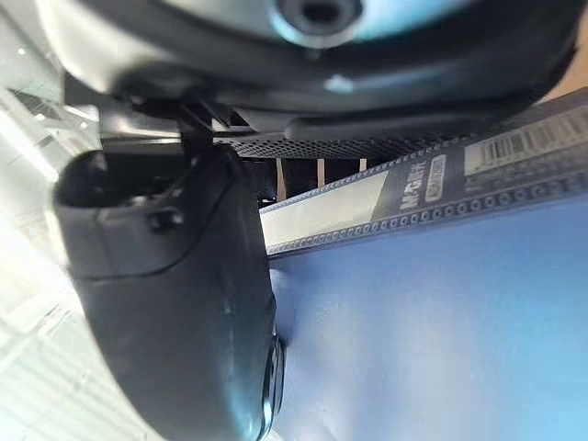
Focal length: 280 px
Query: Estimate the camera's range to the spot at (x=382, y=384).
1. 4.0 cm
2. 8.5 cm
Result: 2.
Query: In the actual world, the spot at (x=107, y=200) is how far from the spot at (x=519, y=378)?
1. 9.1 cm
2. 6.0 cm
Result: 1.
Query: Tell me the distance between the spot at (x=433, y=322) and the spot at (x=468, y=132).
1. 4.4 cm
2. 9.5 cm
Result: 1.
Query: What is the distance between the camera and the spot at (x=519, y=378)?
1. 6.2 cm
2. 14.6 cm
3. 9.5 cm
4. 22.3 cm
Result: 1.
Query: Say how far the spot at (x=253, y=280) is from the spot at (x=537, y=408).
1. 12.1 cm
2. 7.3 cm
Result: 2.
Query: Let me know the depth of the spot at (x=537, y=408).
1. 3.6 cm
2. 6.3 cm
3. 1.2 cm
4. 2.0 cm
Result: 2.
